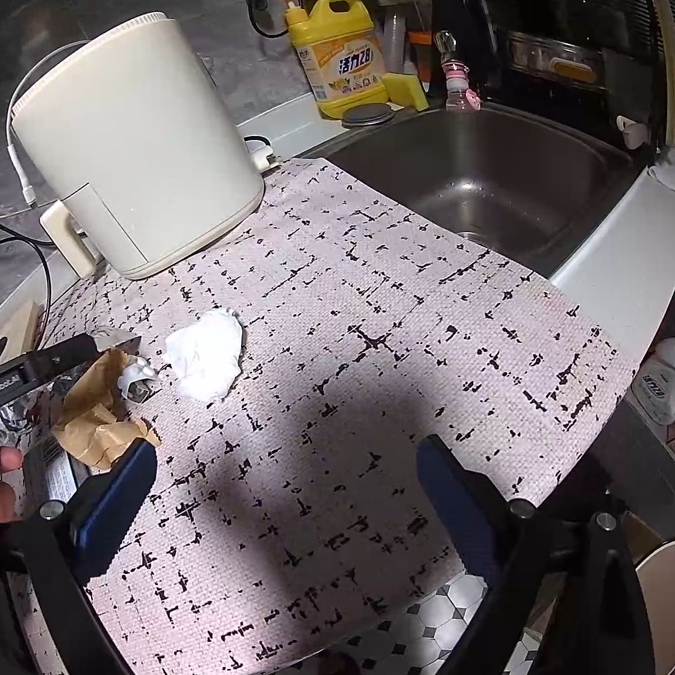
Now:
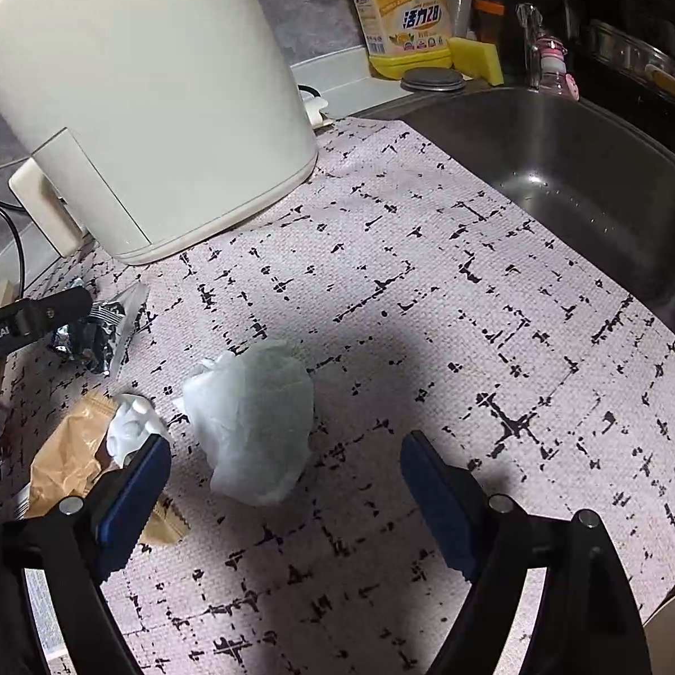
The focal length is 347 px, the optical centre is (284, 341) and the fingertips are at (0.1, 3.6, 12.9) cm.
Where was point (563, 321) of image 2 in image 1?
[415, 274]
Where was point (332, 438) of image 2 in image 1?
[255, 362]
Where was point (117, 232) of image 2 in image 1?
[124, 256]
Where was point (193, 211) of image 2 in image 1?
[175, 237]
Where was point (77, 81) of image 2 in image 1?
[93, 152]
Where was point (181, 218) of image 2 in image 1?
[169, 240]
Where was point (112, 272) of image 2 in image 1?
[120, 287]
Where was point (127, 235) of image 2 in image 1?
[132, 258]
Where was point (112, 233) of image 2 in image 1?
[120, 257]
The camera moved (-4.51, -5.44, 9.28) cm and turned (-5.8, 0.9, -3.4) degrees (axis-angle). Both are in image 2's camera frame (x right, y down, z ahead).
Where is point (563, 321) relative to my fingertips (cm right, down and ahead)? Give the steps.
In image 1: (415, 274)
Lens distortion: too large to triangulate
Estimated depth ~ 13.1 cm
Right of the camera ~ 13.9 cm
Down from the camera ~ -1.0 cm
Offset = (right, down, depth) - fingertips = (13.9, -1.0, 13.1) - (0.1, 3.6, 12.9) = (13.8, -4.6, 0.2) cm
Between the fingers? no
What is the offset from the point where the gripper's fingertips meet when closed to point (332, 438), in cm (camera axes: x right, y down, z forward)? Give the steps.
In image 1: (255, 362)
Lens distortion: small
Without the rotation = (255, 362) rotated by (5.8, -0.9, 3.4) degrees = (249, 325)
Disparity in y = 325 - 438 = -113 px
Pixels from centre = 325 - 341 = -16 px
Depth = (focal length * move down - pixels from centre * move ahead) / disparity = (347 * (-5.44) - (-16) * 9.28) / (-113) = (-1887.68 - (-148.48)) / (-113) = -1739.2 / (-113) = 15.4 cm
Right of the camera ~ 2.2 cm
Down from the camera ~ 4.5 cm
Offset = (right, down, depth) - fingertips = (2.2, 4.5, 15.4) - (0.1, 3.6, 12.9) = (2.1, 0.9, 2.5) cm
Between the fingers? no
